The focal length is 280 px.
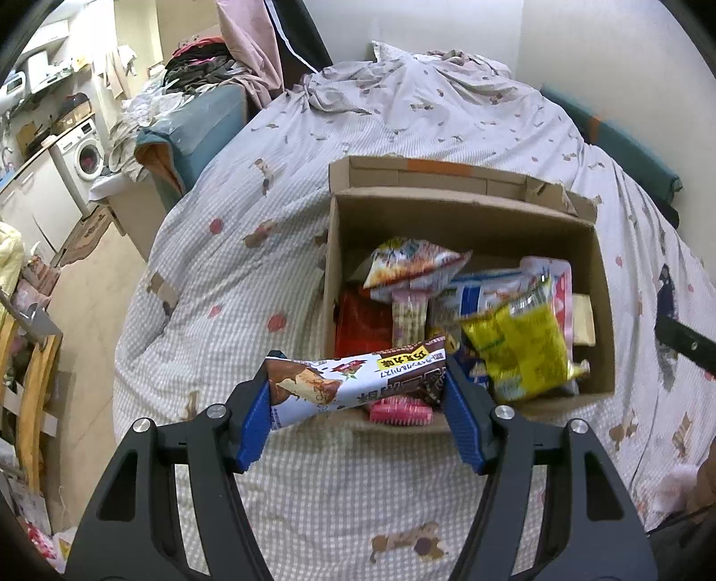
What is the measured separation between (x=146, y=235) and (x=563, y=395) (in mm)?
1011

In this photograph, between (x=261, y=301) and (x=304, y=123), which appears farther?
(x=304, y=123)

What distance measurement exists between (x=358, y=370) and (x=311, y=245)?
1.019 ft

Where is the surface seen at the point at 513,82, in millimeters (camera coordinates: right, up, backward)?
(713, 951, -865)

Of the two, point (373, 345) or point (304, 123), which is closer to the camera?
point (373, 345)

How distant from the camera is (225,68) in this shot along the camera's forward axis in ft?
1.868

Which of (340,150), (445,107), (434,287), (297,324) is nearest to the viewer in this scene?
(434,287)

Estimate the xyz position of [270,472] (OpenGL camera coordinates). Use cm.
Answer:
(-8.3, -17.3, -20.5)

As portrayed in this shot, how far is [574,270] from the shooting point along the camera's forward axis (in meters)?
0.254

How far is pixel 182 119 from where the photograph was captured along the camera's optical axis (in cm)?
31.4

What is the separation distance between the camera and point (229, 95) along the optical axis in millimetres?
502

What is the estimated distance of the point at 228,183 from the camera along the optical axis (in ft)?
1.300

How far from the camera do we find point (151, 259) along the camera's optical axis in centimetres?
30.9

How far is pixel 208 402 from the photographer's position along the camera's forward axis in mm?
249

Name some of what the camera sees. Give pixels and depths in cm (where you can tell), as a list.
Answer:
- open cardboard box (466, 224): 25.3 cm
- washing machine (83, 154)
- yellow bag (519, 349): 18.6 cm
- teal cushion (627, 152)
- red pack (358, 322): 24.7 cm

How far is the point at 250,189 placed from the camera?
41.5cm

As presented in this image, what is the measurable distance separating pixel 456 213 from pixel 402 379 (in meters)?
0.187

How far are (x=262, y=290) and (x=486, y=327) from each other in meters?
0.268
